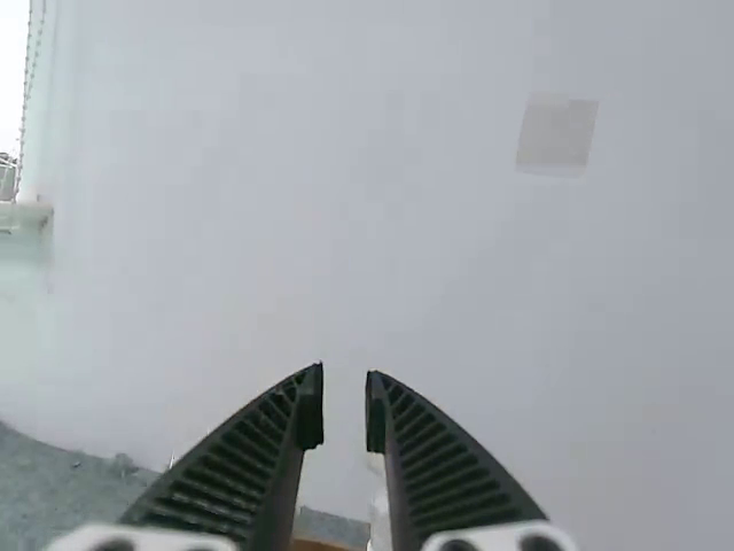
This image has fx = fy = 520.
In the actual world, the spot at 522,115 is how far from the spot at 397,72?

128 mm

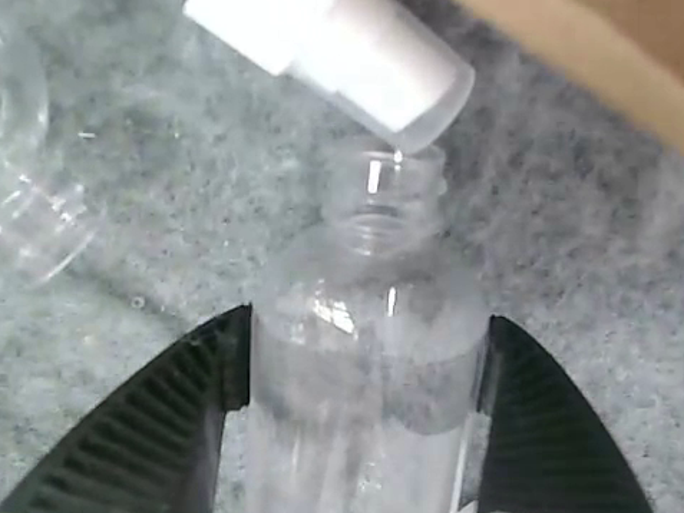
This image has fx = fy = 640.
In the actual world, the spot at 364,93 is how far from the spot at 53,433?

112 mm

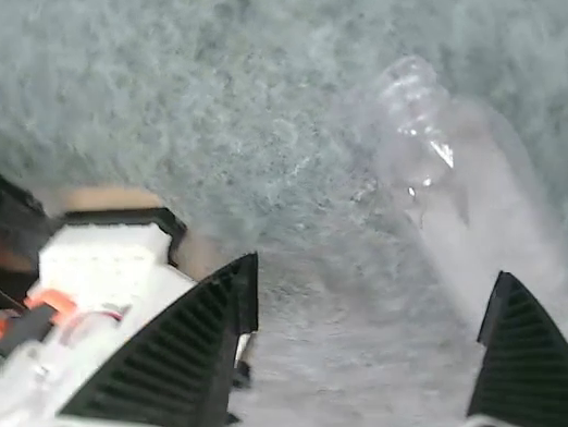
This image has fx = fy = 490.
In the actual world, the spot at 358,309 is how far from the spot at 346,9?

134 mm

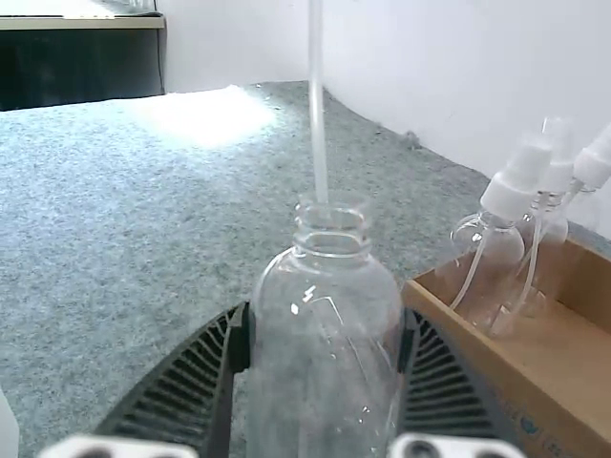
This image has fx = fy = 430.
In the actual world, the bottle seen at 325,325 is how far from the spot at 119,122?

493 mm

